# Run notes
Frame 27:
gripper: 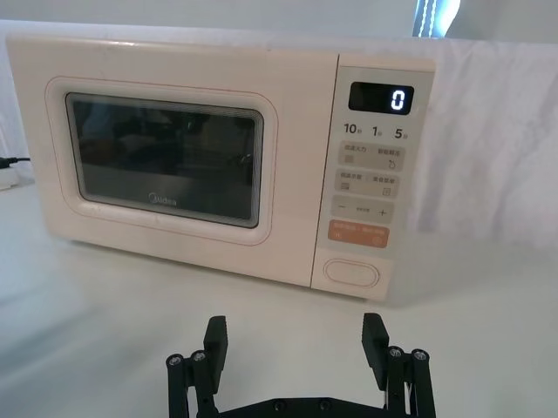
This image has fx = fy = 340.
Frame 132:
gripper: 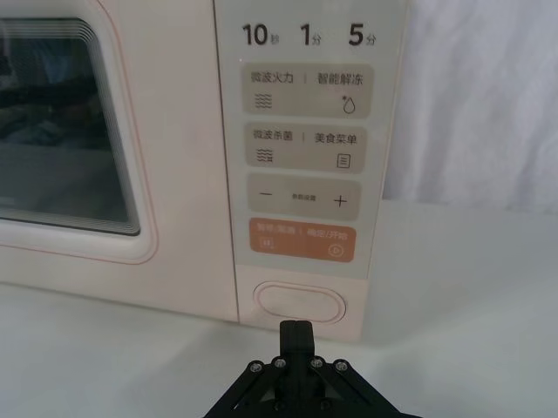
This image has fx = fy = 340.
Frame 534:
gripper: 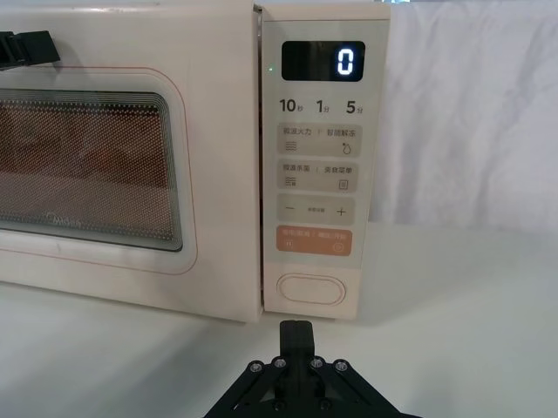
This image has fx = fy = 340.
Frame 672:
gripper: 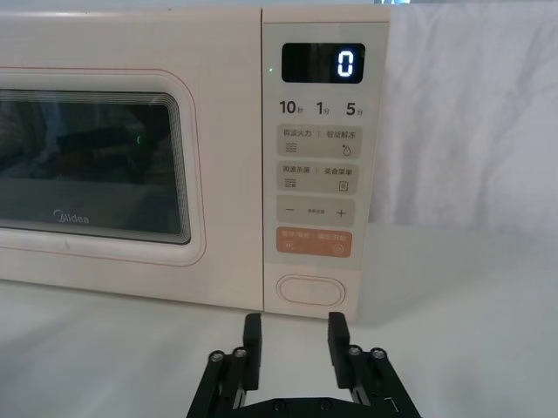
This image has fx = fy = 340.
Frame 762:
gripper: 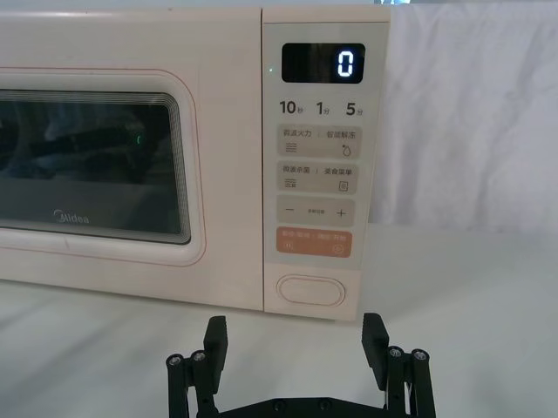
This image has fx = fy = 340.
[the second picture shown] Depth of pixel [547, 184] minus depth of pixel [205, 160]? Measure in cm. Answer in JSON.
{"answer_cm": 25.9}
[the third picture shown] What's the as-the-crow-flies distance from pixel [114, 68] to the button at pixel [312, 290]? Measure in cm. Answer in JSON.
{"answer_cm": 22.6}
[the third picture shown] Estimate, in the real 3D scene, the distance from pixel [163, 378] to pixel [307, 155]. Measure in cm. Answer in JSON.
{"answer_cm": 19.6}
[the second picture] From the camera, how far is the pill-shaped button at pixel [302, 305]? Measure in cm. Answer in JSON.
{"answer_cm": 21.4}
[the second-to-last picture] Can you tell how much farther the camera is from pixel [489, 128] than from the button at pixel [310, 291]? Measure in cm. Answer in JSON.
{"answer_cm": 21.5}
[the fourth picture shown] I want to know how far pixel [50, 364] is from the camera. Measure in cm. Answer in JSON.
{"answer_cm": 26.3}
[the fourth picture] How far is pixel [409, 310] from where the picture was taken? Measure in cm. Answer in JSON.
{"answer_cm": 33.1}
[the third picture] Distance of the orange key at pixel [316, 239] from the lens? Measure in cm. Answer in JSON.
{"answer_cm": 27.0}
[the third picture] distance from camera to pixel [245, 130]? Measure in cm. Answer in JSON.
{"answer_cm": 24.6}
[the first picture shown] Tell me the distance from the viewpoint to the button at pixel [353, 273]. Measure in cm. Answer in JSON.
{"answer_cm": 36.1}
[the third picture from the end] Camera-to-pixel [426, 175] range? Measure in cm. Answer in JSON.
{"answer_cm": 54.2}
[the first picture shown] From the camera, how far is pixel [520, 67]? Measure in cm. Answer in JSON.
{"answer_cm": 52.3}
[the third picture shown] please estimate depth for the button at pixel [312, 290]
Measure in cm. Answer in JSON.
{"answer_cm": 28.9}
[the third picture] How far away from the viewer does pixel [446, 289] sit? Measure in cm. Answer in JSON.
{"answer_cm": 36.1}
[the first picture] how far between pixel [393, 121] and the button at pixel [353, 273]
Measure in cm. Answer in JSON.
{"answer_cm": 15.8}
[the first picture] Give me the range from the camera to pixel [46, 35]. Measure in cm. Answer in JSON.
{"answer_cm": 34.2}
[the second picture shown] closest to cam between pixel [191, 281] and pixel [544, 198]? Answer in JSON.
{"answer": "pixel [191, 281]"}
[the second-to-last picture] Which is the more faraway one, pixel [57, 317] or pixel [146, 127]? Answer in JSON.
{"answer": "pixel [57, 317]"}
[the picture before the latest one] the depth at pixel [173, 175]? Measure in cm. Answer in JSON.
{"answer_cm": 27.6}
